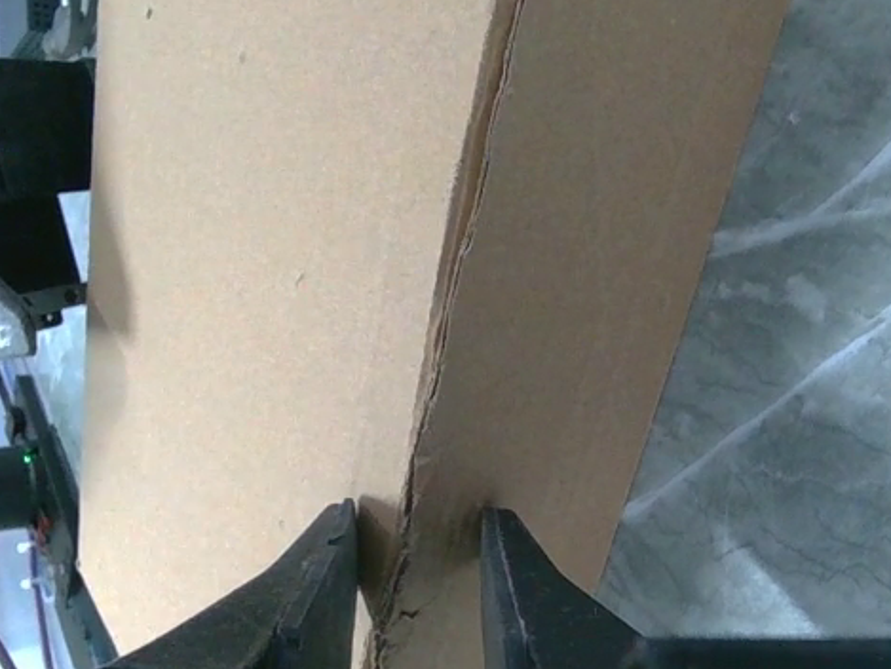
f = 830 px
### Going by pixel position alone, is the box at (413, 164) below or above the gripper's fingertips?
In the image, the box at (413, 164) is above the gripper's fingertips.

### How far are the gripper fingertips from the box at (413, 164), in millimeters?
Distance from the claw tips to the box is estimated at 63 mm.

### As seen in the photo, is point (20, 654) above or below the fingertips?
Point (20, 654) appears below the fingertips in the photo.

